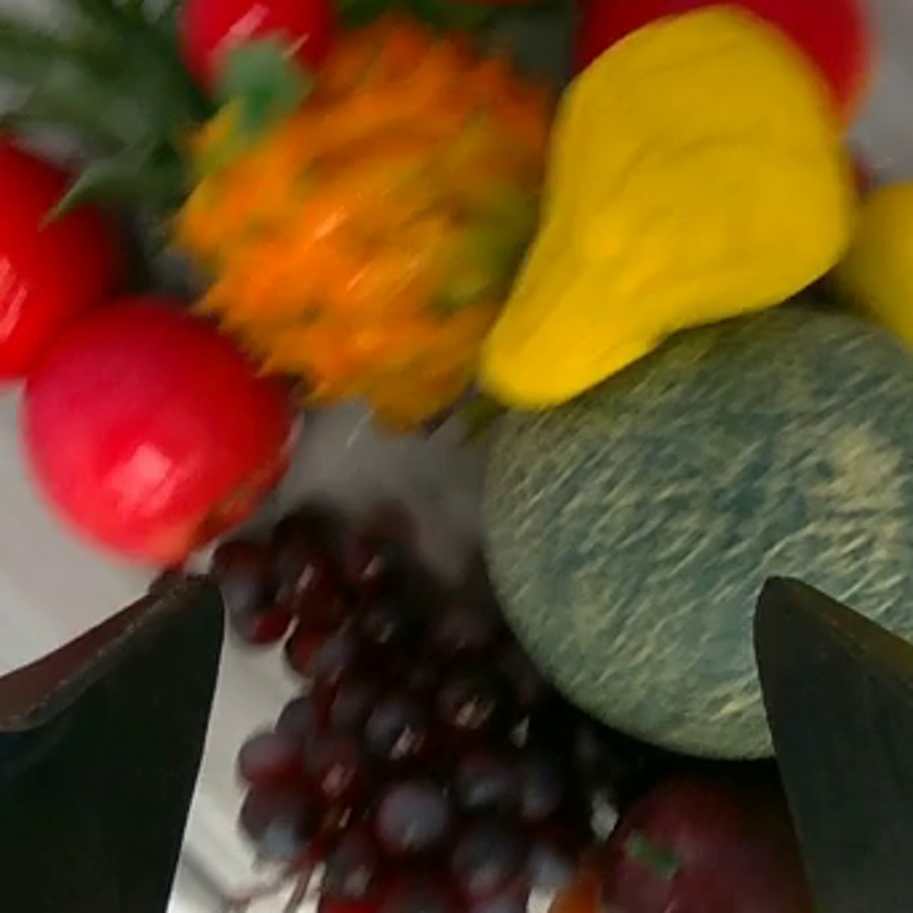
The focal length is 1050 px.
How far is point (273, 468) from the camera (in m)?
0.31
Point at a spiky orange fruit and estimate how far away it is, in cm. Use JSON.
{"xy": [367, 217], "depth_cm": 23.7}
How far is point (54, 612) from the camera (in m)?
0.39
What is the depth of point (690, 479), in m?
0.22
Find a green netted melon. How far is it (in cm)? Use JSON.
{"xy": [740, 524], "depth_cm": 21.2}
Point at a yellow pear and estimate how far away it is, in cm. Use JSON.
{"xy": [687, 190], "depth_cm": 20.1}
